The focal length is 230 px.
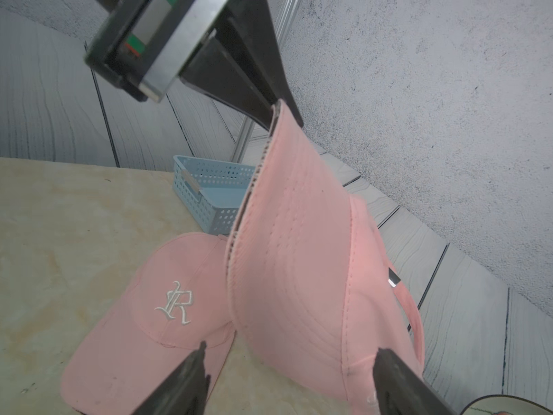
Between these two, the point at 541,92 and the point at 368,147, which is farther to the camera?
the point at 368,147

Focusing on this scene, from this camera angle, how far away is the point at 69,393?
23.9 cm

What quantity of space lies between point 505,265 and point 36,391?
709 millimetres

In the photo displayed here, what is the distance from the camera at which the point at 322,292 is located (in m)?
0.133

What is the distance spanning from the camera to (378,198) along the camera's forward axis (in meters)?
0.566

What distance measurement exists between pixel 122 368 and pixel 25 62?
0.517m

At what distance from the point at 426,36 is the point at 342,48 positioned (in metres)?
0.199

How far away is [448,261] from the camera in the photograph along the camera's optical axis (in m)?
0.454

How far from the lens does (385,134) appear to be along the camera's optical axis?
567mm

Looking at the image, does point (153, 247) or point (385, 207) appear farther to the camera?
point (385, 207)

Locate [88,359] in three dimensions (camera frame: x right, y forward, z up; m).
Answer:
(-0.209, 0.267, -0.159)

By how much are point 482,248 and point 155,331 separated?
0.596 metres

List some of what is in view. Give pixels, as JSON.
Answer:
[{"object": "brim", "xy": [307, 269]}]

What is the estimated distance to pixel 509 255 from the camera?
1.350 feet

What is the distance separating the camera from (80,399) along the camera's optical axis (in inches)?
9.39

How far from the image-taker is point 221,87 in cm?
12.1

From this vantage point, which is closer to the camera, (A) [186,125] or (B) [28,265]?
(B) [28,265]

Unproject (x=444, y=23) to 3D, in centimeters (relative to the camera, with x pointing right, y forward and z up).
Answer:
(34.8, 47.4, 35.3)
